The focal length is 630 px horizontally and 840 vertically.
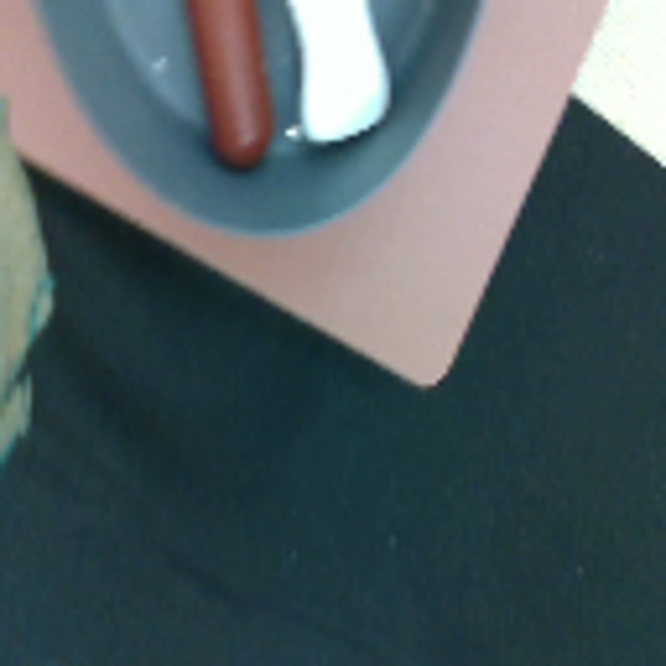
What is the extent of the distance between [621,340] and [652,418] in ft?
0.113

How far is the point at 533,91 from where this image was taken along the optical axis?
0.220 meters

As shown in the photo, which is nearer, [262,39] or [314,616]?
[262,39]

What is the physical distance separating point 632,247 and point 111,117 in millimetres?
197

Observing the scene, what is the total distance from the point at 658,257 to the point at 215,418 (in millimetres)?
189

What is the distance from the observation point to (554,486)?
290 millimetres

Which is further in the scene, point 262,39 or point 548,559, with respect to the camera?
point 548,559

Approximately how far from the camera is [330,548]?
0.972ft

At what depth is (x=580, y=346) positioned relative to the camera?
0.878 ft

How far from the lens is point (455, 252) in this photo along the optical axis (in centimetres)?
23.7

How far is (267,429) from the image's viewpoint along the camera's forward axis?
0.908 feet

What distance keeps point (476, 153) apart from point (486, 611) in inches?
6.86

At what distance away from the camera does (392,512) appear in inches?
11.48

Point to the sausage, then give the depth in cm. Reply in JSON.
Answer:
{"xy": [231, 75], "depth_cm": 20.5}

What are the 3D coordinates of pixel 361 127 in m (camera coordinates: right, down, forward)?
(0.010, -0.053, 0.209)

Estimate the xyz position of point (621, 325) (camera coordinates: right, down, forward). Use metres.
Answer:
(0.120, -0.005, 0.265)

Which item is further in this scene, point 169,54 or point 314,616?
point 314,616

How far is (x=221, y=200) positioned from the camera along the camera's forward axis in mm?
203
